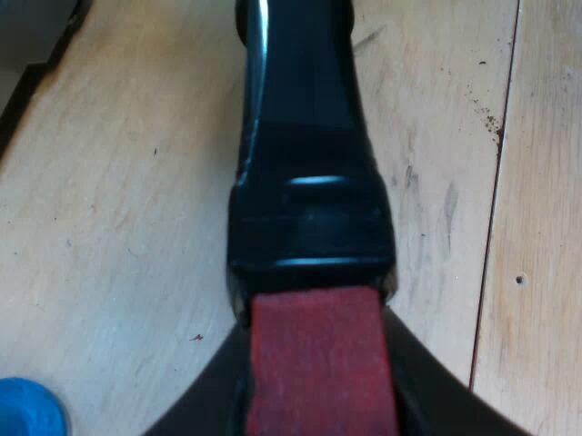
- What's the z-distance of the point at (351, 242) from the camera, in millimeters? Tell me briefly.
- The camera is 91 millimetres from the point at (351, 242).
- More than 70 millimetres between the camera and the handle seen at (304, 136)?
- yes
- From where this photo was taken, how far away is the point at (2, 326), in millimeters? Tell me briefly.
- Roughly 253 millimetres.
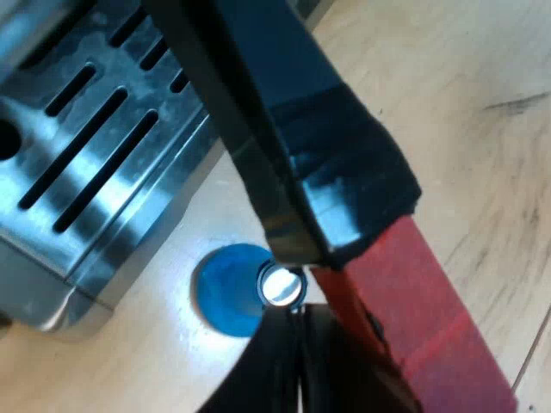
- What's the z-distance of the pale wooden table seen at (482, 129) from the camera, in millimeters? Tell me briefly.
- The camera is 362 millimetres from the pale wooden table seen at (482, 129).
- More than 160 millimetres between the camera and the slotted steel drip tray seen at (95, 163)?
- yes
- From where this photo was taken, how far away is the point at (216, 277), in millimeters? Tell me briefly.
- Roughly 267 millimetres.
